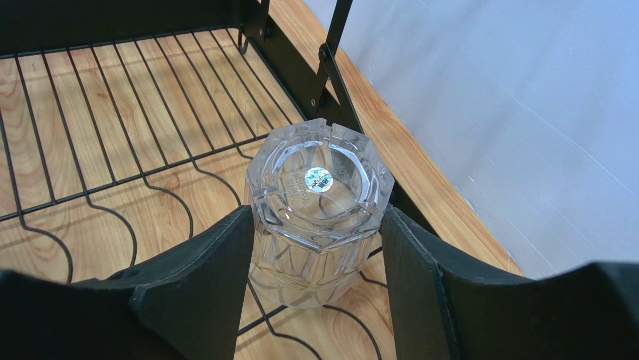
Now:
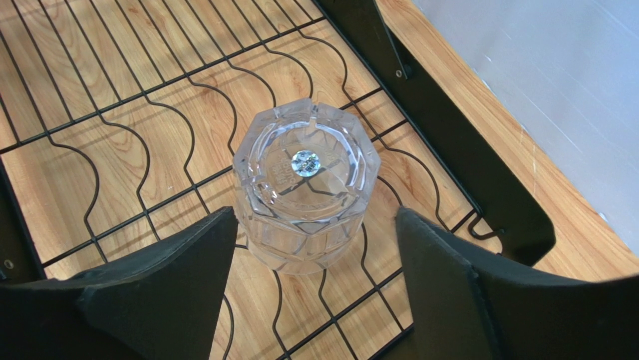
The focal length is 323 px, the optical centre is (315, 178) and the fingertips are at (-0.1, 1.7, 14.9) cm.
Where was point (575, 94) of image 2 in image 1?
[564, 230]
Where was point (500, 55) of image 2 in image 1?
[484, 179]
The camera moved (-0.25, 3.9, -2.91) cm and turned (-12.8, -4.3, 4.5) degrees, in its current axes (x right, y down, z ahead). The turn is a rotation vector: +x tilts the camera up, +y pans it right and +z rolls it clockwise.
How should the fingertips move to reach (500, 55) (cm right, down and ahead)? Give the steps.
Match in image 1: (484, 179)
Lens distortion: small
Without the rotation = (484, 179) rotated by (12.8, 4.3, -4.5) degrees = (519, 89)
Disparity in y = 89 - 55 = 34 px
Pixels from centre = 89 - 178 = -89 px
Depth = (focal length * move down - pixels from centre * move ahead) / disparity = (323 * 3.9 - (-89) * (-2.91)) / 34 = (1259.7 - 258.99) / 34 = 1000.71 / 34 = 29.4 cm
Right of the camera ~ 17.1 cm
Down from the camera ~ -11.4 cm
Offset = (right, down, depth) - fingertips = (17.1, -11.4, 29.4) - (-0.1, 1.7, 14.9) = (17.2, -13.1, 14.5) cm
Between the fingers? no
